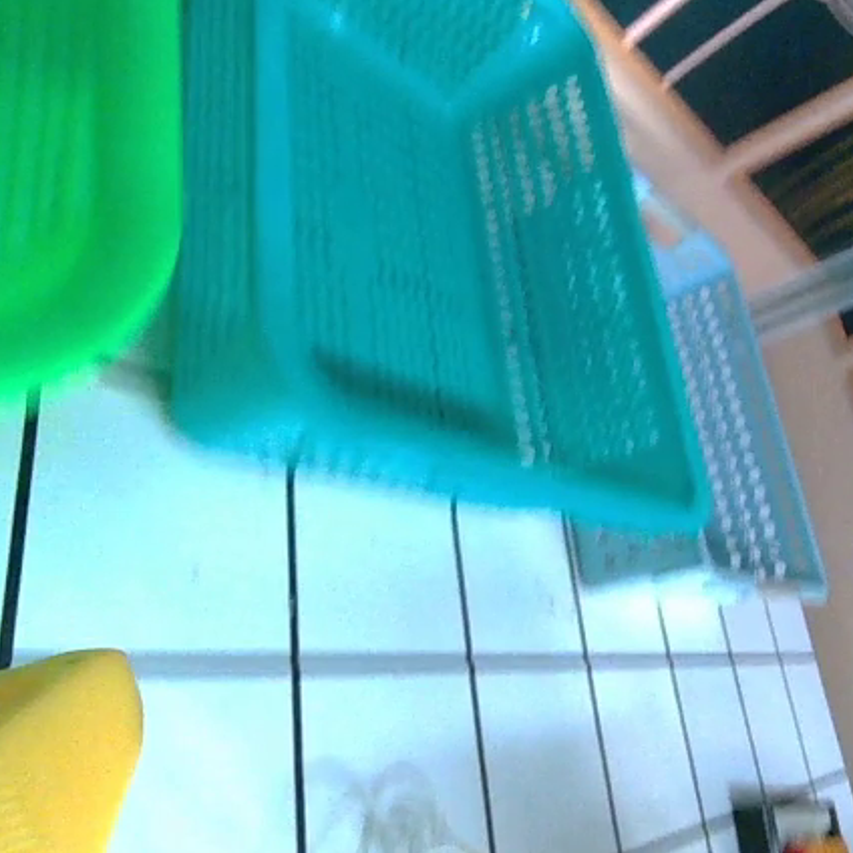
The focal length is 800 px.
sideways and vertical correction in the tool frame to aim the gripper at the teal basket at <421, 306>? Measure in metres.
Left: 0.056 metres, then down: 0.074 metres.
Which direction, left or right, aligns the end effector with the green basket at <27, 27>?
Left.
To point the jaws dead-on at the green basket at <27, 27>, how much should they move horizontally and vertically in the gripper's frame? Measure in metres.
Left: 0.147 metres, then up: 0.068 metres.
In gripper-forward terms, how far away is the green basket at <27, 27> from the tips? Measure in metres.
0.187 metres.
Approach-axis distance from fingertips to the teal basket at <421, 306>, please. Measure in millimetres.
343 millimetres.
